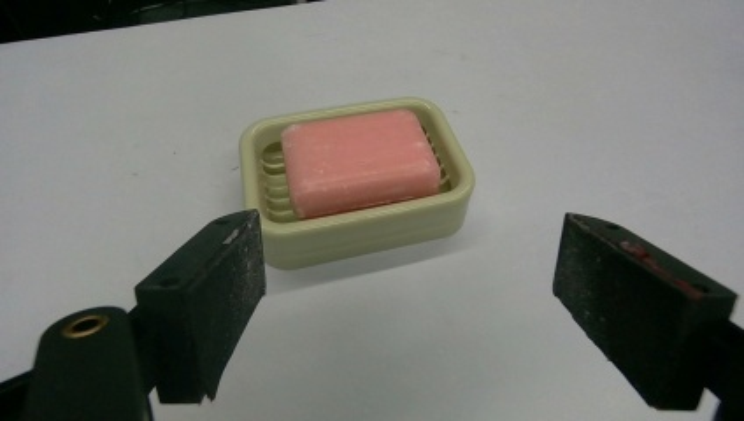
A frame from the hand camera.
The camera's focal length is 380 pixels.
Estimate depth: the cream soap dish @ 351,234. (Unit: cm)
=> 19 cm.
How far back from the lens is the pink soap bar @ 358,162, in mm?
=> 190 mm.
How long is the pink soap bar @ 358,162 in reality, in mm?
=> 76 mm.
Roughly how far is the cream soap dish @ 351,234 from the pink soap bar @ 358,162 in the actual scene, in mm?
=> 37 mm.
